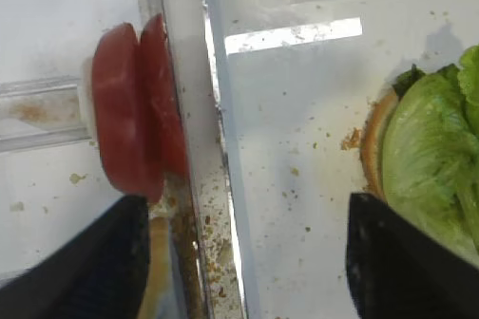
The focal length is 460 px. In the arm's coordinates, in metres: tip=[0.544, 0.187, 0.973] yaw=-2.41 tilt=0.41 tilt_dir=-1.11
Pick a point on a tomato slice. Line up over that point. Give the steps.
Tomato slice: at (154, 53)
Spot straight below the gripper: (216, 172)
Offset right in the image ≈ -0.030 m
Offset up in the image ≈ 0.058 m
Image right, in the arm's axes = (cos(yaw), sin(yaw)) = (cos(-2.41), sin(-2.41)) = (-0.744, -0.668)
Image up, in the arm's axes = (-sin(yaw), cos(yaw)) = (0.668, -0.744)
Move = offset right * image right + offset up * image up = -0.030 * (-0.744, -0.668) + 0.058 * (0.668, -0.744) = (0.061, -0.023) m
Target = tip + move = (0.544, 0.187) + (0.061, -0.023) = (0.605, 0.164) m
Distance to move = sqrt(0.061^2 + (-0.023)^2) = 0.065 m
Lined up already (within 0.02 m)? 0.065 >= 0.02, so no
